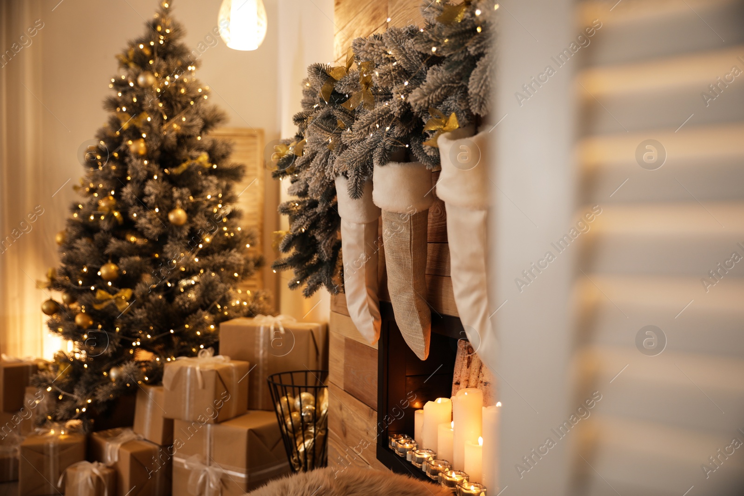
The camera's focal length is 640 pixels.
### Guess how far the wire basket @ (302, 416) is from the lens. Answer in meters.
About 2.03 meters

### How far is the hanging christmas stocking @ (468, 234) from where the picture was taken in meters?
About 1.10 meters

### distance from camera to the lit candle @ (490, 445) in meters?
About 1.19 meters

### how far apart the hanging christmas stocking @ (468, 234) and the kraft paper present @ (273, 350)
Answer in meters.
About 1.47 meters

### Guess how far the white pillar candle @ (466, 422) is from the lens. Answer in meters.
About 1.34 meters

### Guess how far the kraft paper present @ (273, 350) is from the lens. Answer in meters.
About 2.41 meters

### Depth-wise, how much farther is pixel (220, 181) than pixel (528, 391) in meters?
About 2.12 meters

